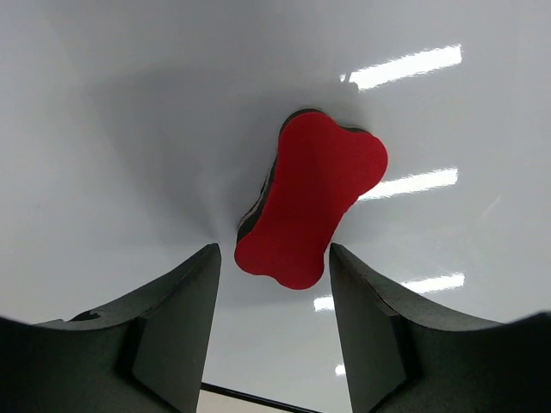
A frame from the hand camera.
[request] Compute the depth of the spot at (361, 251) in camera coordinates. In mm, please.
[reply] 160 mm
[request] How far does the camera sit from the spot at (327, 280) (mm)?
[reply] 169 mm
[request] Which is the far one, the spot at (185, 279) or the spot at (153, 186)?
[reply] The spot at (153, 186)
[request] I'm trying to figure out if the spot at (81, 299) or the spot at (535, 59) is closer to the camera. Which?
[reply] The spot at (535, 59)
[request] Roughly how far is the spot at (185, 279) from the spot at (535, 59) in the actual scene (mm)?
[reply] 141 mm
[request] The spot at (352, 81) closer than 70 mm to the lens?
[reply] No
[request] If I drew a straight line from the spot at (327, 280) to the spot at (361, 251), how long would it be (mm)?
[reply] 23 mm
